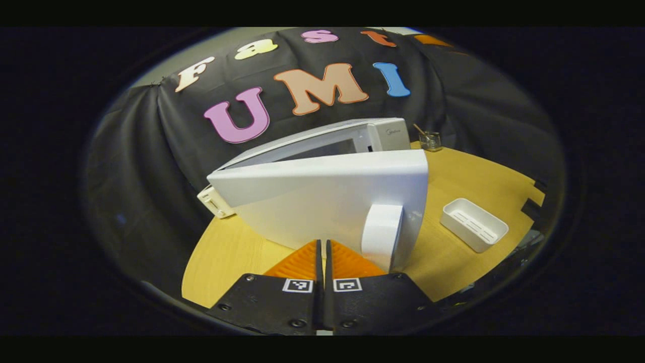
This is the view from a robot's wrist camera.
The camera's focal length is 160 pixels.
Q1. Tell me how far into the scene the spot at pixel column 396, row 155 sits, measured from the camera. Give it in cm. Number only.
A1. 10.8

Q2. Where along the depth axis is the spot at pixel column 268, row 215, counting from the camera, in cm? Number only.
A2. 22.4

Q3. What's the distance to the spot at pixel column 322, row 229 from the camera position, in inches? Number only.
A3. 7.2

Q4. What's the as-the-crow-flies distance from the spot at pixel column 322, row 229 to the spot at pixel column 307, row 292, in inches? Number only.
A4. 4.7

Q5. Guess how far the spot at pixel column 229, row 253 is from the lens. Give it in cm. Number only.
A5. 36.1

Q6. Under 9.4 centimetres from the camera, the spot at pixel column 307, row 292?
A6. yes

